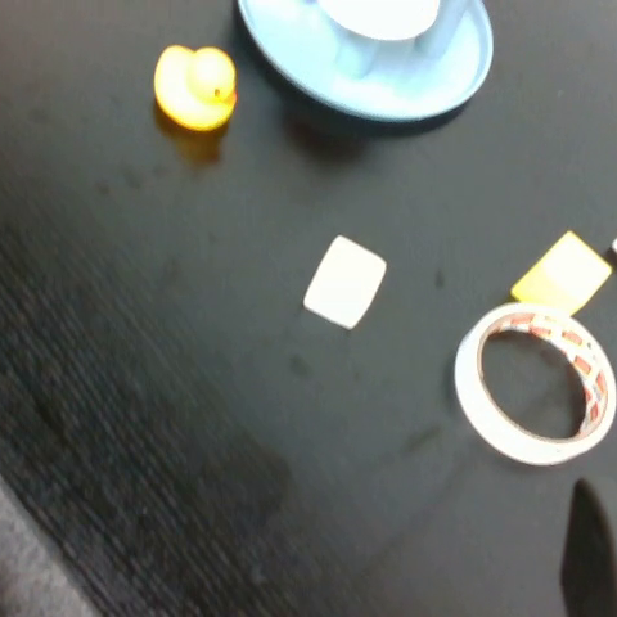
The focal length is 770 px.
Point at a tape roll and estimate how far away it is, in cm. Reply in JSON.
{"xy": [535, 320], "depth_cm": 49.3}
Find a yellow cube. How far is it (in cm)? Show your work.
Pixel: (570, 273)
Endpoints: (539, 304), (592, 251)
Span in the image = √((592 − 539)² + (304 − 251)²) = 75 px
Actual span ≈ 4.6 cm
Depth = focal length × actual span / span in the image = 770 × 4.6 / 75 = 47.2 cm
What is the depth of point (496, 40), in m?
0.624
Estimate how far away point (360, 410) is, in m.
0.445
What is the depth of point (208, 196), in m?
0.483
